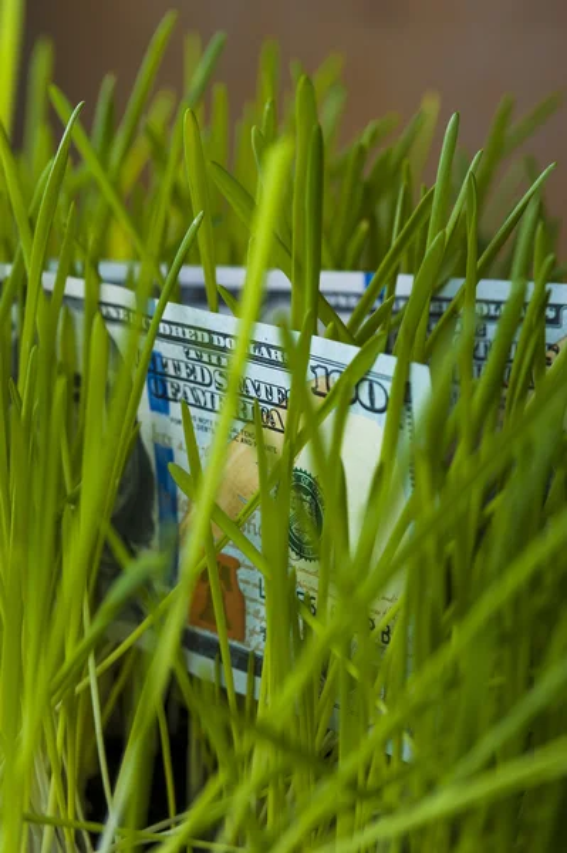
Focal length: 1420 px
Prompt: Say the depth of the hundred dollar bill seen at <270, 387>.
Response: Around 23.6 centimeters.

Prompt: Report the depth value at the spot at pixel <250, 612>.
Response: Around 25.1 centimeters.

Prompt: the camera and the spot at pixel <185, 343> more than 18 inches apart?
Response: no

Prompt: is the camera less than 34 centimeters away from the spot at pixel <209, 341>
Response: yes

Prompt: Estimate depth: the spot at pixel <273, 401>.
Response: 23.7 centimeters.

